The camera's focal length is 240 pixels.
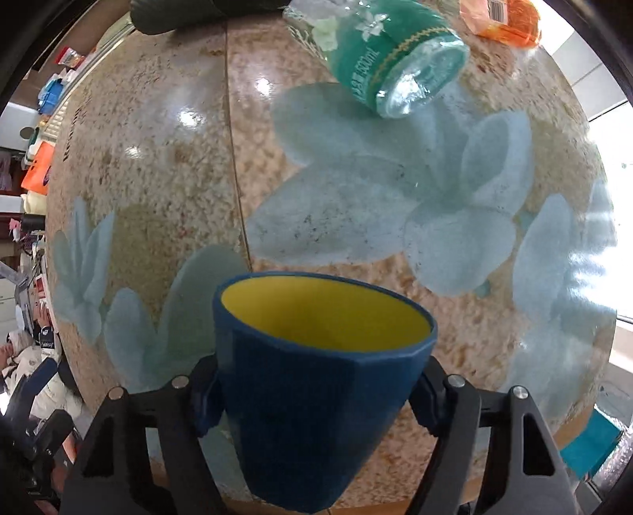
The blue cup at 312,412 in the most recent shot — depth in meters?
Around 0.055 m.
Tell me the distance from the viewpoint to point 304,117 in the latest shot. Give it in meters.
Around 0.115 m.
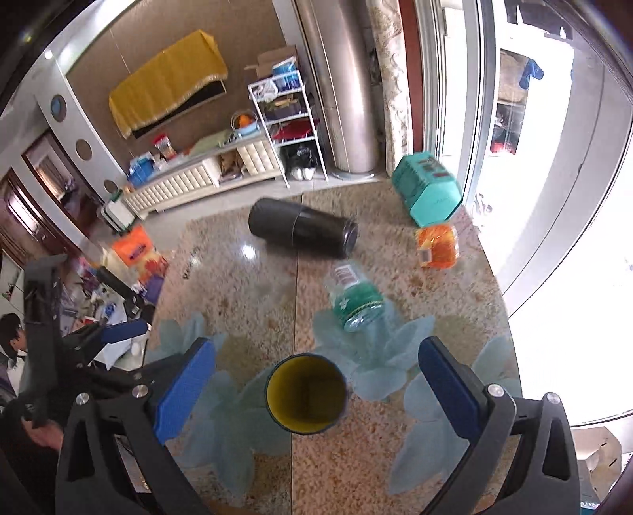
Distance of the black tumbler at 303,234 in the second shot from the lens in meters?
Around 0.365 m.
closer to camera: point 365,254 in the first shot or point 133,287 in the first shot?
Point 365,254 in the first shot.
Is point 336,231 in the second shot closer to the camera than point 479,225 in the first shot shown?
Nope.
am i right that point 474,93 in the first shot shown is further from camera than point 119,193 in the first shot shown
Nope.
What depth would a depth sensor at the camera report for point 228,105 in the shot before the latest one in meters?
Around 0.119 m.
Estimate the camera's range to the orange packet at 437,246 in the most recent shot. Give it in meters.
Around 0.303 m.
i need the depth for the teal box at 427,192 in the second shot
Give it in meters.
Around 0.328 m.
